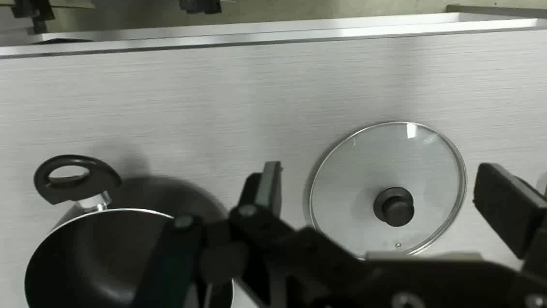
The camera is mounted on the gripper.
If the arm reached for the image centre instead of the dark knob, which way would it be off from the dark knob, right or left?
left
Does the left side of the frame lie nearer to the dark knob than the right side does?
no
